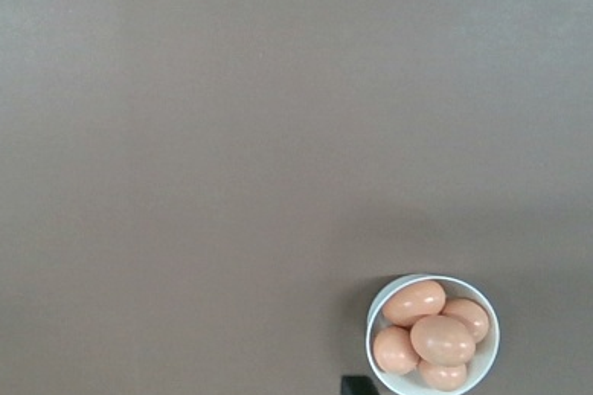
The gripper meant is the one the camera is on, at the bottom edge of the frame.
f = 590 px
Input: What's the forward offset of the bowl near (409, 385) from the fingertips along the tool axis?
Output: 0.357m
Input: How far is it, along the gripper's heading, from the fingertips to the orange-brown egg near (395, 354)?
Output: 0.348m
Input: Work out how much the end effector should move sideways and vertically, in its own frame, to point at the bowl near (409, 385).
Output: 0.197m right, then 0.178m down
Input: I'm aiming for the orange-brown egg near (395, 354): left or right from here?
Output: right
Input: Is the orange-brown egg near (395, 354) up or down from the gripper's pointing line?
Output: down
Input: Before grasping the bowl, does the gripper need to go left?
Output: no
